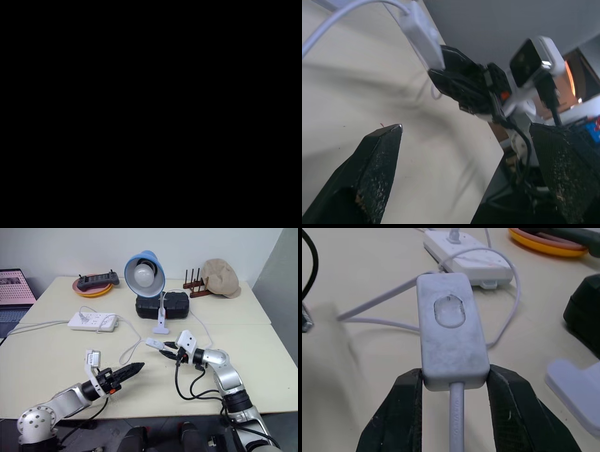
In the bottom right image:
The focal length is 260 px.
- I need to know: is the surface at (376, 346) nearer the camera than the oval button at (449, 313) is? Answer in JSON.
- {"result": false}
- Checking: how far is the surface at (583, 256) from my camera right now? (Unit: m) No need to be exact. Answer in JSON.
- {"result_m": 0.61}
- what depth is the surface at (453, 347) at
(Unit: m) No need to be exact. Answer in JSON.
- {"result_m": 0.10}
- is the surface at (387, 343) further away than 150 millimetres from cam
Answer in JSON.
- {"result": true}
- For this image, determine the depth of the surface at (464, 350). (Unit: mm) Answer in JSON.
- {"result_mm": 100}
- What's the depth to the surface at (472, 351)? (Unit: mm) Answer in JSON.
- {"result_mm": 100}
